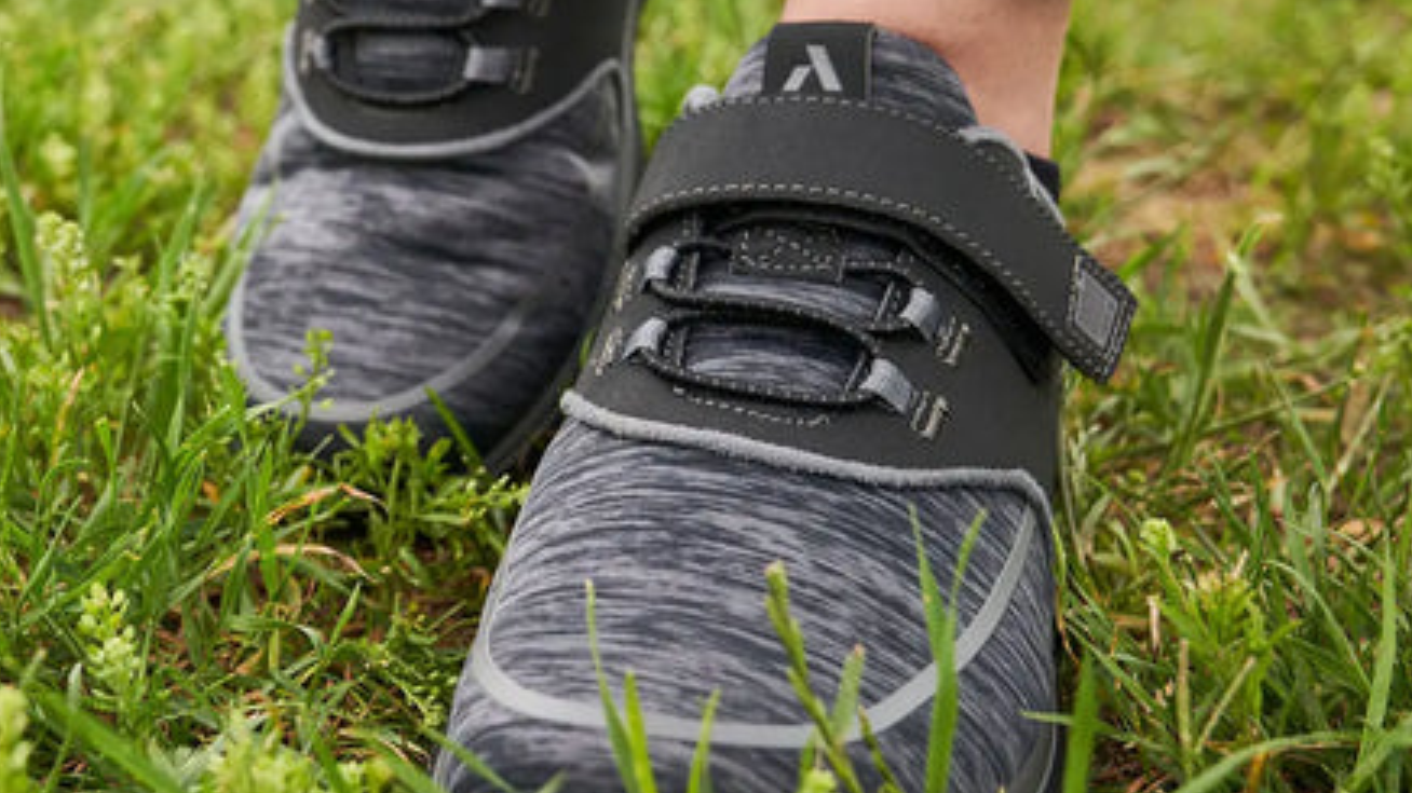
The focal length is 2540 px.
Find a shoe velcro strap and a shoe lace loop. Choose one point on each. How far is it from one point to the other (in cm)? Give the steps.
Shoe velcro strap: at (895, 192), depth ≈ 49.7 cm
Shoe lace loop: at (791, 315), depth ≈ 49.4 cm
Offset across the image ≈ 3.1 cm
Depth offset = 49.7 - 49.4 = 0.3 cm
Total distance = √(offset across the image² + depth offset²) = √(3.1² + 0.3²) = 3.1 cm
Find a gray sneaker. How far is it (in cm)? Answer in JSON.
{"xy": [474, 50], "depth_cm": 61.0}
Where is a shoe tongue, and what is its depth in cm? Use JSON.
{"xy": [853, 69], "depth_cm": 51.2}
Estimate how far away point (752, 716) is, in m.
0.44
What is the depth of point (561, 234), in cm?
60.9
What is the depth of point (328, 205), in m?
0.60
